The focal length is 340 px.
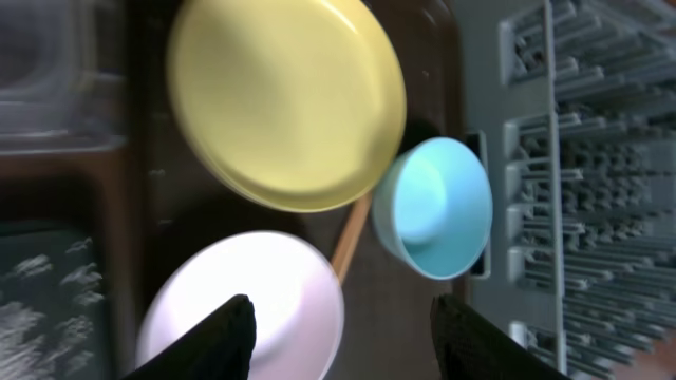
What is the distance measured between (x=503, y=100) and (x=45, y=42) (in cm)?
34.9

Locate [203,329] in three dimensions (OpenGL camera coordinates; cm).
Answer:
(-2.8, -2.9, -7.1)

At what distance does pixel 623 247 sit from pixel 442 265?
1.231ft

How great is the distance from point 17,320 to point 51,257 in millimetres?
35

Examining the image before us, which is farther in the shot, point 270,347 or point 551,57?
point 551,57

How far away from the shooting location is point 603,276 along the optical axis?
1.148ft

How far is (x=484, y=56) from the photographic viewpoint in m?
0.341

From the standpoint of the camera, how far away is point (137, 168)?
21.6 centimetres

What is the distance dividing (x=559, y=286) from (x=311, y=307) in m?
0.211

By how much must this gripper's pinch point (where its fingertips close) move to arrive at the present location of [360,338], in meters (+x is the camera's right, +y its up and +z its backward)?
(0.018, -0.096, -0.206)

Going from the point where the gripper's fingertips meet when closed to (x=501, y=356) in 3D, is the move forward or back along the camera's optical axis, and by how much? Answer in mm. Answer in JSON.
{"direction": "back", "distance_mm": 36}

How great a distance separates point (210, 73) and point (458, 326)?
22.7 centimetres

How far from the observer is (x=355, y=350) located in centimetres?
29.8

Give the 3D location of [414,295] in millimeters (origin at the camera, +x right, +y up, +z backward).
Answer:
(72, -102, -334)

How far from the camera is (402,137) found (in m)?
0.330

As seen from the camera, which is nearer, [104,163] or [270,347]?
[104,163]

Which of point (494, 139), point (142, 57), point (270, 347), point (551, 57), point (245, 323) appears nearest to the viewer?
point (245, 323)

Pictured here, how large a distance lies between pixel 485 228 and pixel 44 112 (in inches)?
13.18

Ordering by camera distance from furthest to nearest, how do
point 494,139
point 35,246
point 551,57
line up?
1. point 494,139
2. point 551,57
3. point 35,246

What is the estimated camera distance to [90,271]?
20.2 cm

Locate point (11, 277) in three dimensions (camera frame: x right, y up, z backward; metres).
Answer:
(-0.178, -0.047, -0.184)

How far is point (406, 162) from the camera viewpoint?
0.901 feet

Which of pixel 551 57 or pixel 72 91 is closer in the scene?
pixel 72 91

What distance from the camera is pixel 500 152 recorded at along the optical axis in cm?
33.1

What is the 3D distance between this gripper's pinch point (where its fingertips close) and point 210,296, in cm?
16.8

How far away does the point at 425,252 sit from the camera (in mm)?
323

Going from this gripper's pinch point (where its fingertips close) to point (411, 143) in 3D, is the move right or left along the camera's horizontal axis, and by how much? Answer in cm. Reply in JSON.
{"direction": "right", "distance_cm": 7.0}
